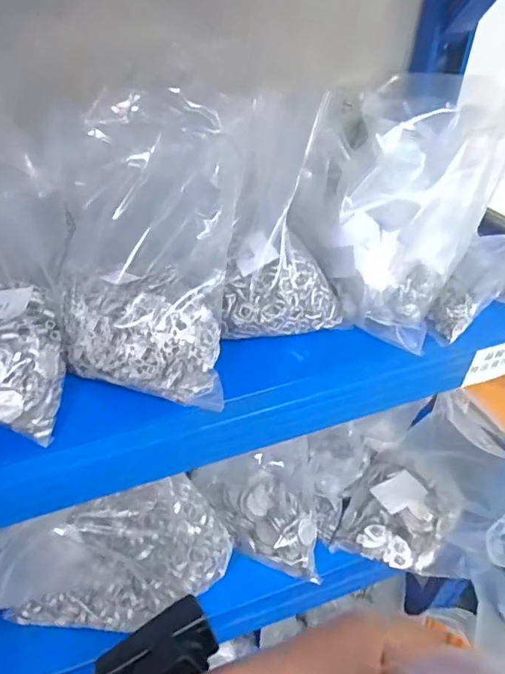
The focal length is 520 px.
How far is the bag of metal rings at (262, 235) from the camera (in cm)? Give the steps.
Endpoints: (266, 93), (281, 335)
Physical span ≈ 24.5 cm
Apparent span = √((281 − 266)² + (335 − 93)²) = 242 px
Distance = focal length × physical span ÷ apparent span = 520 × 24.5 ÷ 242 = 52.6 cm
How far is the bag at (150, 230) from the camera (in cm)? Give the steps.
Endpoints: (159, 88), (134, 390)
Physical span ≈ 26.4 cm
Apparent span = √((159 − 134)² + (390 − 88)²) = 303 px
Distance = focal length × physical span ÷ apparent span = 520 × 26.4 ÷ 303 = 45.3 cm
